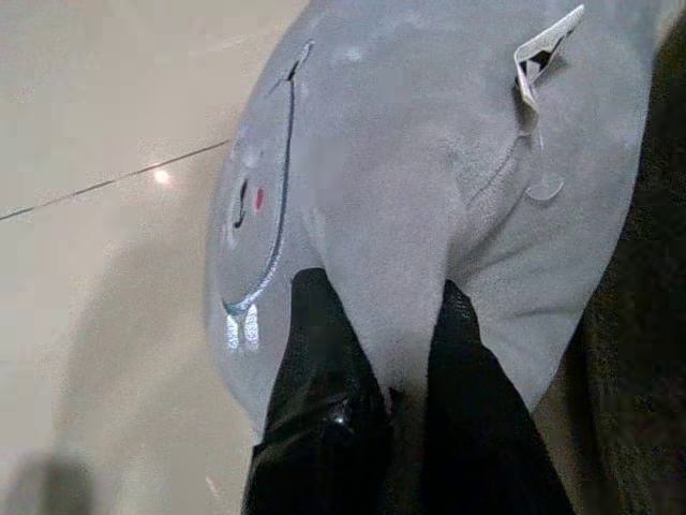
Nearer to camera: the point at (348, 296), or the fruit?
not in frame
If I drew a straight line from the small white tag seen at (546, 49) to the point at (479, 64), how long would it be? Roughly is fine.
2 cm
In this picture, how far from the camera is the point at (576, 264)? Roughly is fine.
12 cm
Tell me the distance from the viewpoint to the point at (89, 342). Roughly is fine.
46 cm
